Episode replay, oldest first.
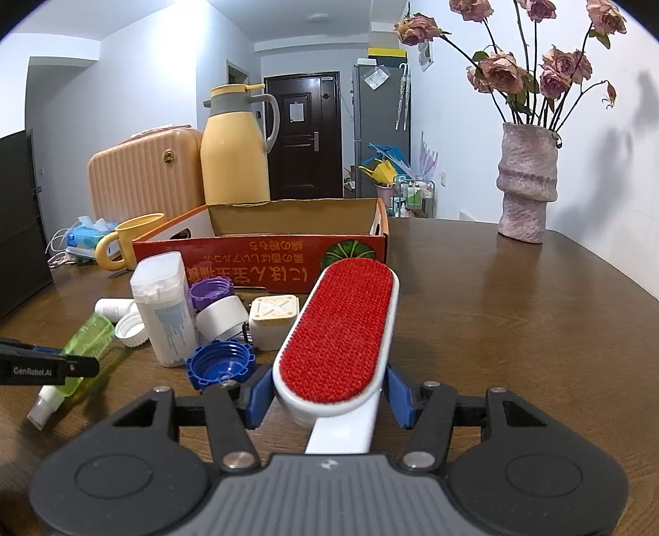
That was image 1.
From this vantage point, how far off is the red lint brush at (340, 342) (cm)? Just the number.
13.7
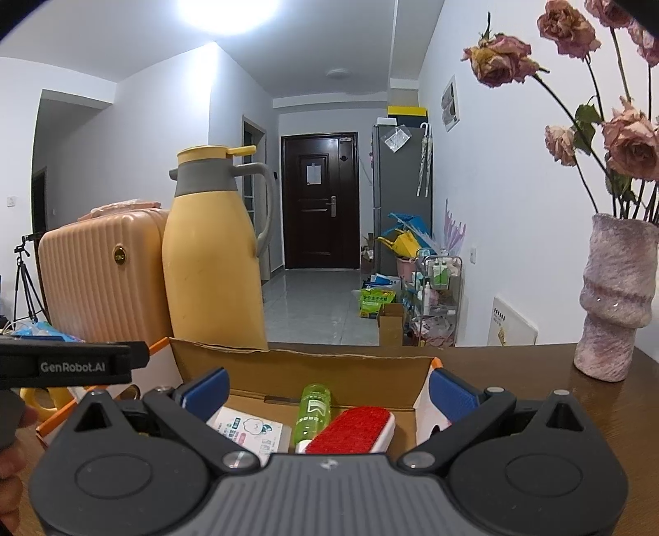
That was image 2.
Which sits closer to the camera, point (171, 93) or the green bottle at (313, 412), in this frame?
green bottle at (313, 412)
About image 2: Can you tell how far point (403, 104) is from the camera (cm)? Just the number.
297.4
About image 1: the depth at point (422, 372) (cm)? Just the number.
22.7
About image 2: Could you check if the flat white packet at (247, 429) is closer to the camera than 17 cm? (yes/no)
no
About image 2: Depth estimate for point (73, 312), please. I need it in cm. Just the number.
38.8
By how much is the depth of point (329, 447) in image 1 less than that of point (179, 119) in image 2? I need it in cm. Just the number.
213.6
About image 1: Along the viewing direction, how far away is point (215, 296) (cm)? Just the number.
30.4
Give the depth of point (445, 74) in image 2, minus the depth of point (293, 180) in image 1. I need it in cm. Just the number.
-279.6
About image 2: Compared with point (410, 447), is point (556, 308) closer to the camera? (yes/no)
no
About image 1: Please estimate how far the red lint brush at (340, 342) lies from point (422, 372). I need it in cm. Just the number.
11.9
